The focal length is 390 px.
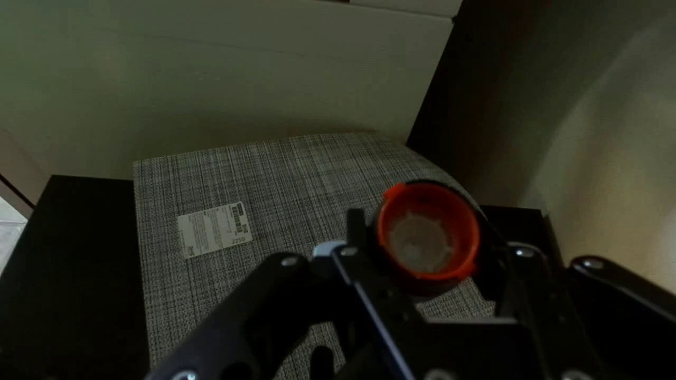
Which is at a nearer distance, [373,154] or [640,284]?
[640,284]

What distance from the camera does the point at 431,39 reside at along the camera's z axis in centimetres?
42.1

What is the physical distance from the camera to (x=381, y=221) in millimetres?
144

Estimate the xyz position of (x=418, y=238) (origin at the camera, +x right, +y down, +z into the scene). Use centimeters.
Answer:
(3.0, 1.8, 15.1)

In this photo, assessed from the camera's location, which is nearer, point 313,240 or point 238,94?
point 313,240

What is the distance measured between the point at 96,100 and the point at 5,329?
28.7 centimetres

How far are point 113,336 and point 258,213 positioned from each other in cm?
15.5

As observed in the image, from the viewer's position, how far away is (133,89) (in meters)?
0.47

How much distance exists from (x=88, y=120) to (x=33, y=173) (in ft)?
0.60

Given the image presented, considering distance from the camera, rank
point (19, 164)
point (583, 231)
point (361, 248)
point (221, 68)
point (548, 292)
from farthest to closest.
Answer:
point (19, 164) > point (221, 68) > point (583, 231) > point (361, 248) > point (548, 292)

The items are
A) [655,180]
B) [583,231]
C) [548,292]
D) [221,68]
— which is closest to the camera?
[548,292]

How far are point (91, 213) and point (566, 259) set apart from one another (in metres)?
0.47

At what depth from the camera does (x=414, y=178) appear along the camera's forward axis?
0.45 m

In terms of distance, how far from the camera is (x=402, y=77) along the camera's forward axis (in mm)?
457

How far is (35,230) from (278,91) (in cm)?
28.0

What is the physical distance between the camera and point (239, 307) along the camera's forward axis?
0.315ft

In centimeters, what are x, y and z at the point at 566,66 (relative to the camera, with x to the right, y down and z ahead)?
(25.2, -14.0, 43.2)

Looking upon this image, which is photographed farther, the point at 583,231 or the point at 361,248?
the point at 583,231

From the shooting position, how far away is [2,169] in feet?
1.92

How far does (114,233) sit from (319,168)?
20.7 centimetres

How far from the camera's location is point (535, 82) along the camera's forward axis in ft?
1.57

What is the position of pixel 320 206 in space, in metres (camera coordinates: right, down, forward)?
(-0.020, 0.015, 0.398)

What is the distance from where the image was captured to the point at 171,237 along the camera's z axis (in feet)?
1.17
